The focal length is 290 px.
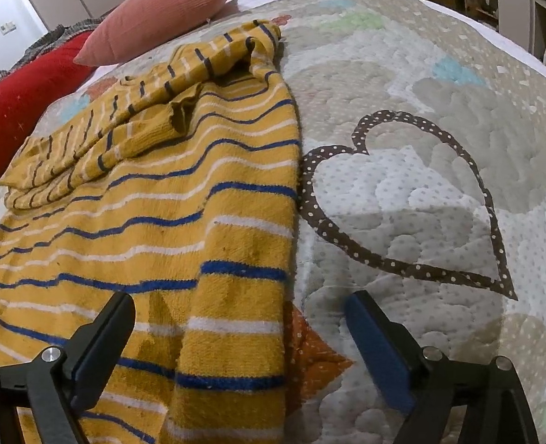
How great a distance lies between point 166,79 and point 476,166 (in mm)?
319

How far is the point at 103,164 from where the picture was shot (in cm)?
20.8

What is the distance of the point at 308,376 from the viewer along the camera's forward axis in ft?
0.340

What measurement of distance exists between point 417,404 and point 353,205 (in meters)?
0.098

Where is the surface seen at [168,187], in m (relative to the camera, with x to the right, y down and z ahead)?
(-0.067, -0.022, 0.174)

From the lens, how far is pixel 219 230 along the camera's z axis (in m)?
0.118

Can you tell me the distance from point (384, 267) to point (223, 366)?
0.078 m

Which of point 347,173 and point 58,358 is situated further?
point 347,173

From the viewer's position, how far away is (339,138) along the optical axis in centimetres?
16.7

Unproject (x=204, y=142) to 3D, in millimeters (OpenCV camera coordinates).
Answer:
(-43, -52, 175)

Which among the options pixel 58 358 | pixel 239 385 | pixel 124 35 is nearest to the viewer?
pixel 58 358

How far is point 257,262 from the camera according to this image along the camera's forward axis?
11.3 cm

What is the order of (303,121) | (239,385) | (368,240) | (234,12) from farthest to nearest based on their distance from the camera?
(234,12) → (303,121) → (368,240) → (239,385)

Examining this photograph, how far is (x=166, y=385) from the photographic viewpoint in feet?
0.344

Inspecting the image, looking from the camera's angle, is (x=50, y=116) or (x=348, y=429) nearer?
(x=348, y=429)

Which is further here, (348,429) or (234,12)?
(234,12)

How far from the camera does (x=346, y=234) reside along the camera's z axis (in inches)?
5.13

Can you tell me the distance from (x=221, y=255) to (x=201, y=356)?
0.040 metres

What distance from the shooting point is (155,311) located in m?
0.122

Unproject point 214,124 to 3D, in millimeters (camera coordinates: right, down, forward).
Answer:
(-38, -66, 181)

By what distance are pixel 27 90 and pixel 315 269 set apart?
84.1cm

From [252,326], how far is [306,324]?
1.01 inches

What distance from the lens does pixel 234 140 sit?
16.6 cm
